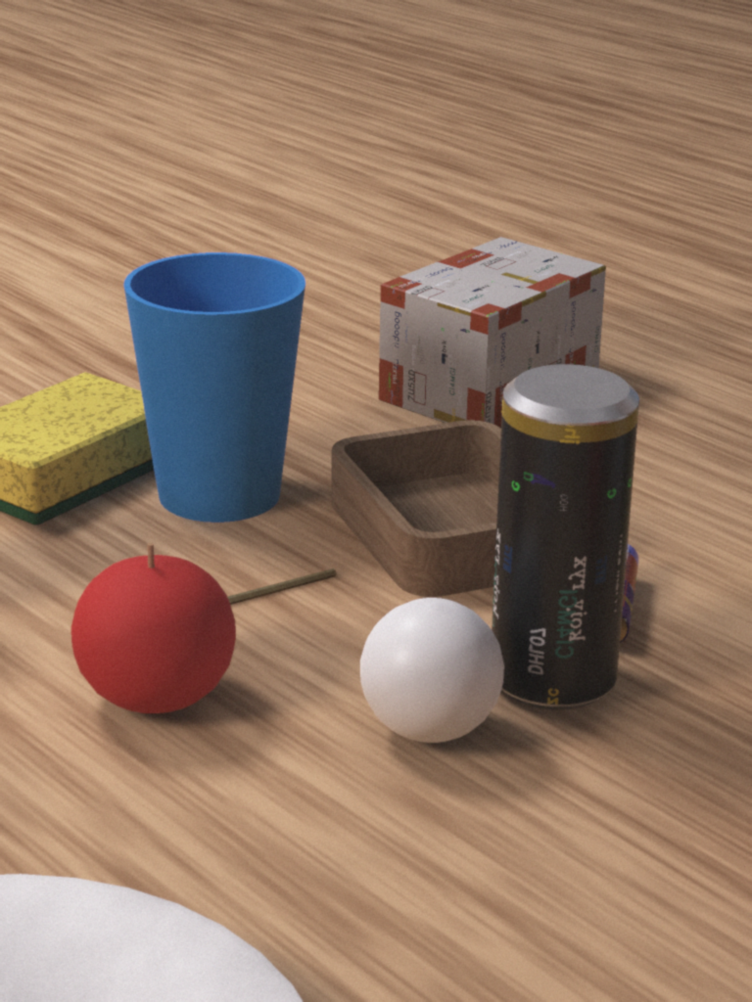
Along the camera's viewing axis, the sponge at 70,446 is 96.0 centimeters out.
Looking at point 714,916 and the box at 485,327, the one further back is the box at 485,327.
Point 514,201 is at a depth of 142.8 centimeters.
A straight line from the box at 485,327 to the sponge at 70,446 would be 22.5 centimeters long.
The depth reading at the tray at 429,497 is 98.3 centimeters.
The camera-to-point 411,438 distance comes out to 98.8 centimeters.
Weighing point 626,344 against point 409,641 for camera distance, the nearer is point 409,641.
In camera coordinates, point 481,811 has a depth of 74.9 centimeters.
